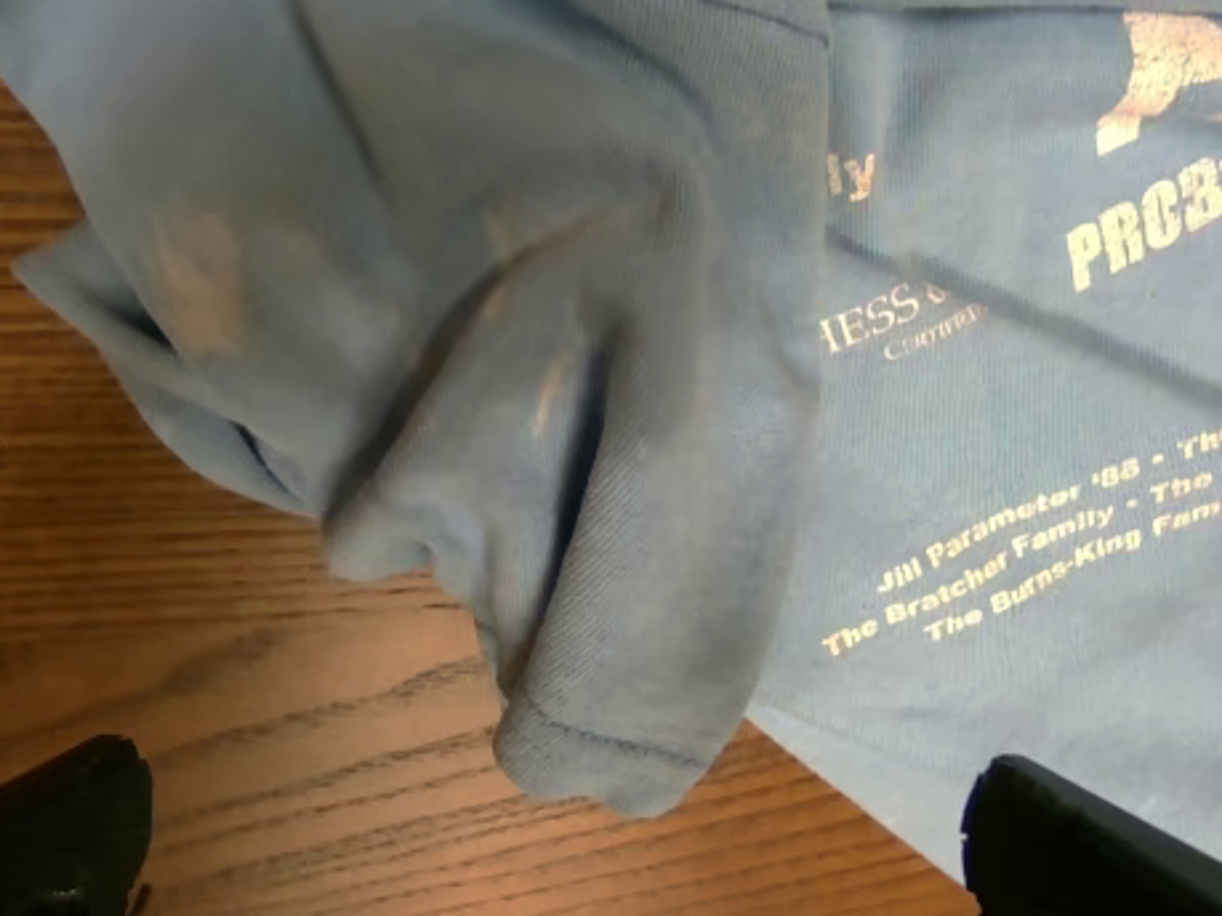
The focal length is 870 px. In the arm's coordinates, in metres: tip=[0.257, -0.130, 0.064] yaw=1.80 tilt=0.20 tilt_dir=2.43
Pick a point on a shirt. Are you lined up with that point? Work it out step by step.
Shirt: pixel (589, 533)
Spot straight below the gripper: (519, 626)
Offset right in the image ≈ 0.010 m
Offset up in the image ≈ 0.017 m
Image right, in the arm's axes = (cos(yaw), sin(yaw)) = (cos(1.80), sin(1.80)) = (-0.227, 0.974)
Image up, in the arm's axes = (-sin(yaw), cos(yaw)) = (-0.974, -0.227)
Move = offset right * image right + offset up * image up = 0.010 * (-0.227, 0.974) + 0.017 * (-0.974, -0.227) = (-0.019, 0.006) m
Goal = tip + move = (0.257, -0.130) + (-0.019, 0.006) = (0.238, -0.124) m
Distance to move = sqrt((-0.019)^2 + 0.006^2) = 0.01992 m
Lined up (within 0.02 m)? 0.01992 < 0.02, so yes
